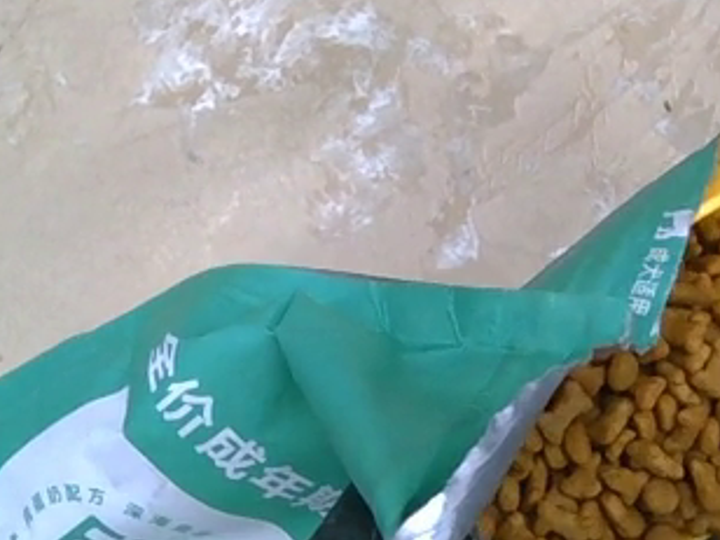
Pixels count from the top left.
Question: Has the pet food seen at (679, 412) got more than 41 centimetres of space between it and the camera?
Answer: no

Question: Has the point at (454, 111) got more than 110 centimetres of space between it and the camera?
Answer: no

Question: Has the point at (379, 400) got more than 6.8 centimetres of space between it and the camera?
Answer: yes

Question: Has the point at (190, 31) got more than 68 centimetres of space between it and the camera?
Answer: no

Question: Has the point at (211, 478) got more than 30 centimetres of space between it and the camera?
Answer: no

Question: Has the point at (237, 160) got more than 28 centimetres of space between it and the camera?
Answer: yes

